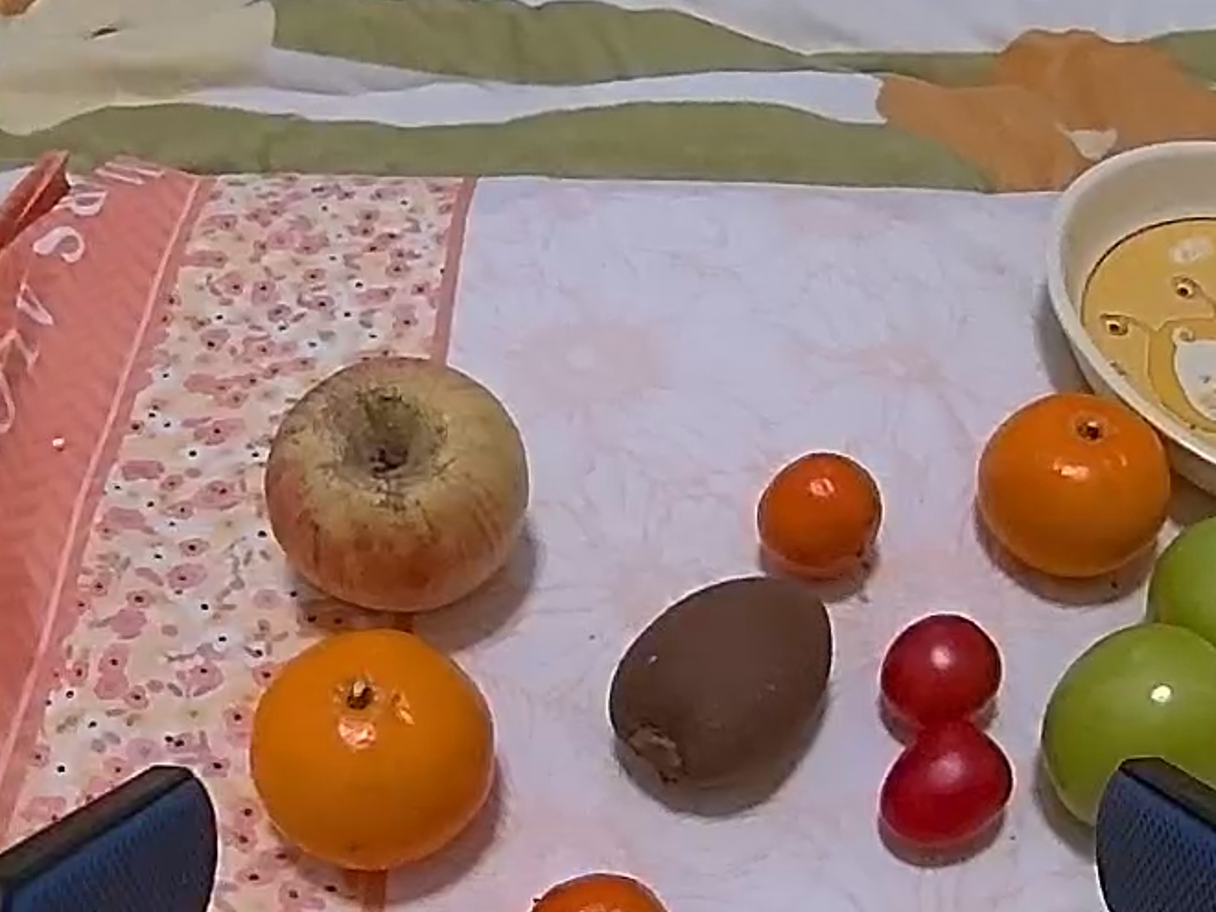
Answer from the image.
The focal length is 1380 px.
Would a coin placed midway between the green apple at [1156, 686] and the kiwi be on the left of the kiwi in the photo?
no
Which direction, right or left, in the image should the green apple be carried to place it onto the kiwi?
left
